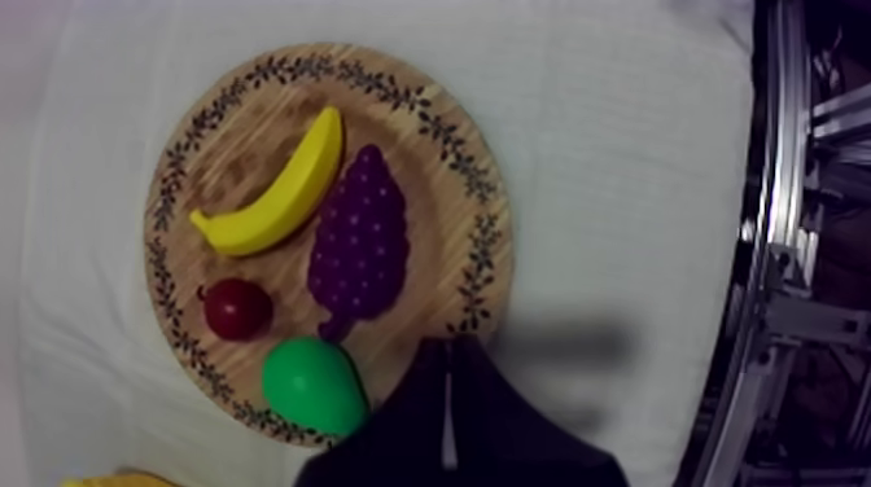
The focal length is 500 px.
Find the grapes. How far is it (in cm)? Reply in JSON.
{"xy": [355, 248], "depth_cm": 32.9}
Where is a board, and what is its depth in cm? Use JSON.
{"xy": [447, 207], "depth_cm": 36.2}
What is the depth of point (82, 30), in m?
0.44
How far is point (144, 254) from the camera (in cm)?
40.8
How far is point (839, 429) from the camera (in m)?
0.34
